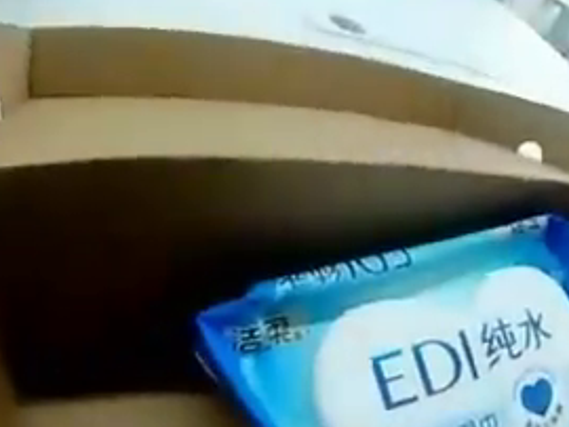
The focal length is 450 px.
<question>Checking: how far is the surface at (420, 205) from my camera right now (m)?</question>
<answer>About 0.146 m</answer>
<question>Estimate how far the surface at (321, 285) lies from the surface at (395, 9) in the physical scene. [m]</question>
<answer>About 0.542 m</answer>
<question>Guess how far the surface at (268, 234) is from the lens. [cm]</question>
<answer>About 13.2 cm</answer>
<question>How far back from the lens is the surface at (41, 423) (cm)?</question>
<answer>About 12.5 cm</answer>
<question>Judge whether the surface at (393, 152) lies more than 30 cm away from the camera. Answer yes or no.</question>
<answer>No</answer>
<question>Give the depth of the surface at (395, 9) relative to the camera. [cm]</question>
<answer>About 55.8 cm</answer>
